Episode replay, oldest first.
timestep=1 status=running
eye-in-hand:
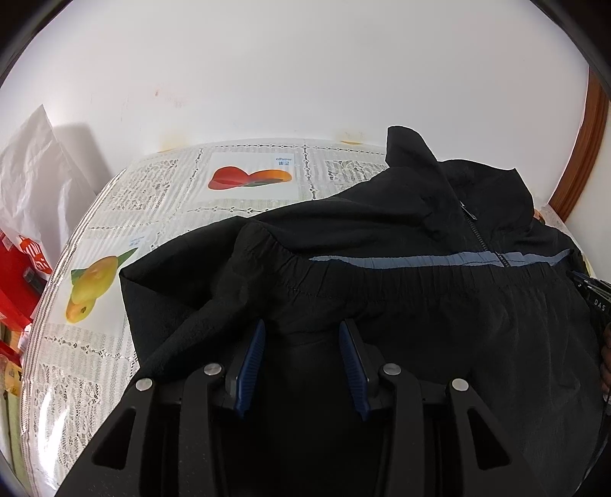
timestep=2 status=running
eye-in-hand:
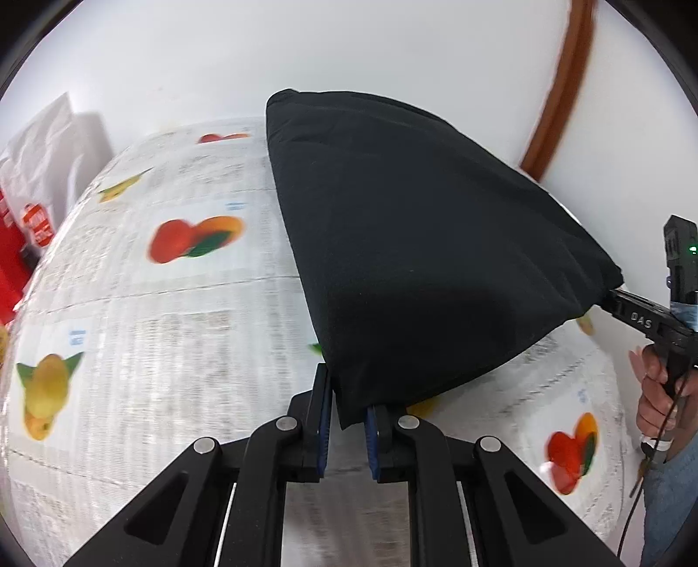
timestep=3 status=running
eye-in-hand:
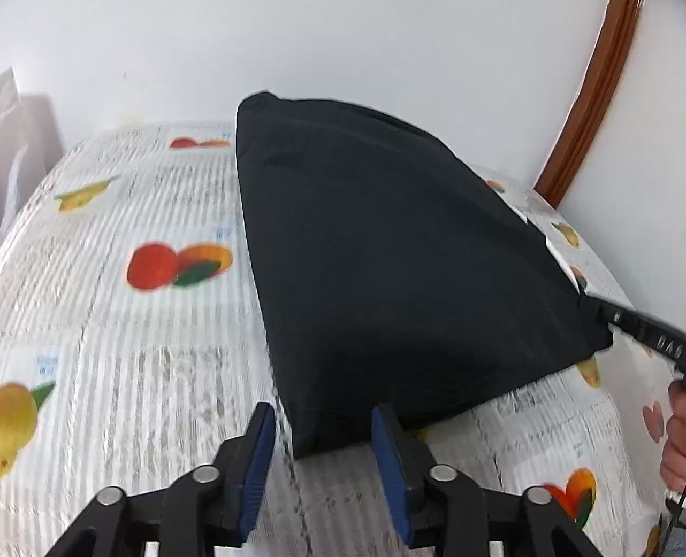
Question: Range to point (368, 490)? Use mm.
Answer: 142 millimeters from the camera.

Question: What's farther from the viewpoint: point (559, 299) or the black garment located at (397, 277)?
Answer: It would be point (559, 299).

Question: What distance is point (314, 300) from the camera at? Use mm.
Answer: I'd say 170 millimeters.

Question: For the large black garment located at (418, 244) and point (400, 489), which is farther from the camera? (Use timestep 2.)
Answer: Farther: the large black garment located at (418, 244)

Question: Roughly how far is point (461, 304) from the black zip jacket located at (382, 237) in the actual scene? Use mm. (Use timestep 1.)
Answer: Looks like 71 millimeters.

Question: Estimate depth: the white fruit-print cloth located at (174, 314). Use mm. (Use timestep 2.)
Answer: Roughly 145 millimeters.

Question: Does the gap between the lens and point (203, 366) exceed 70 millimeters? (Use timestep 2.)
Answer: yep

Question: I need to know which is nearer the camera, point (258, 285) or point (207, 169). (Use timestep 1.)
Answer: Pretty sure it's point (258, 285).

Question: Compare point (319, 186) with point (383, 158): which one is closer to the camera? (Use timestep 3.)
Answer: That would be point (319, 186).

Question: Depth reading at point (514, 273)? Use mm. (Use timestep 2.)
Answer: It's roughly 148 millimeters from the lens.

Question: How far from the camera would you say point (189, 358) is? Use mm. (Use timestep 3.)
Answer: Looks like 176 millimeters.

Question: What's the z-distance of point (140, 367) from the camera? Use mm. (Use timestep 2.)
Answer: Somewhere near 120 millimeters.

